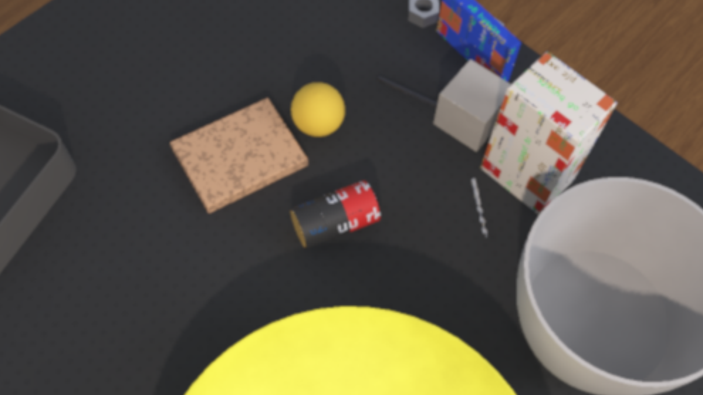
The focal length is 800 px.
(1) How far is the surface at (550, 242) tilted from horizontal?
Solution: Approximately 75°.
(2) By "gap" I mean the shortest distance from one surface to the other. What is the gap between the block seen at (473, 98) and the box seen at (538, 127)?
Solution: Approximately 1.2 cm.
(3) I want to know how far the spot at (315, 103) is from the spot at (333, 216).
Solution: Approximately 9.5 cm.
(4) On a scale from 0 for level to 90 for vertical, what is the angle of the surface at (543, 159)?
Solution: Approximately 90°.
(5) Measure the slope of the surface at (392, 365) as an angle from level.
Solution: Approximately 44°.
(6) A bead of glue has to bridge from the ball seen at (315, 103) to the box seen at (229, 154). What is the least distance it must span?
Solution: Approximately 0.8 cm.
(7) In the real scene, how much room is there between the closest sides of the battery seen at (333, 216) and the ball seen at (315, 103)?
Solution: Approximately 5.2 cm.
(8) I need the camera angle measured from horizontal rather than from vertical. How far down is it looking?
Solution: Approximately 63°.
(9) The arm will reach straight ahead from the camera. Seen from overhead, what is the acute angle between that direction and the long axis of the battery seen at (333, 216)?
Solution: Approximately 64°.
